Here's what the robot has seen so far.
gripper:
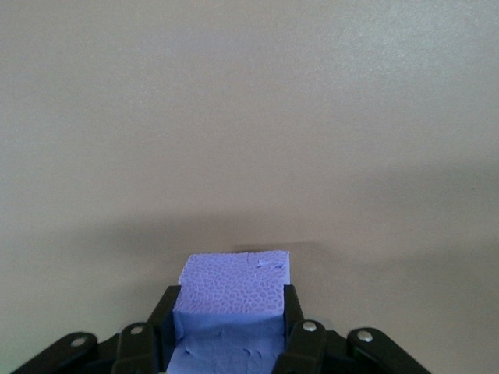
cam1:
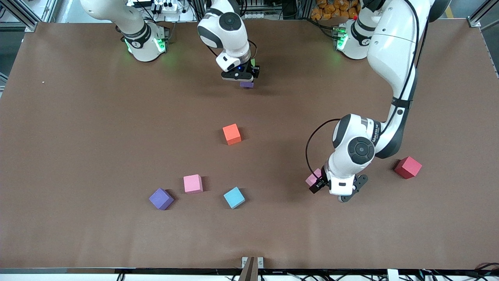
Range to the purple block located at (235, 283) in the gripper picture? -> Roughly 14.7cm.
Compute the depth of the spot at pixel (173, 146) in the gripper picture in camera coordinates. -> Roughly 20.5cm.
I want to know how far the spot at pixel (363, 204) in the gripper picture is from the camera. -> Roughly 19.9cm.
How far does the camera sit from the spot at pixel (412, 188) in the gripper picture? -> Roughly 19.5cm.
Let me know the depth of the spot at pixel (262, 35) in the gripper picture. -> Roughly 18.9cm.
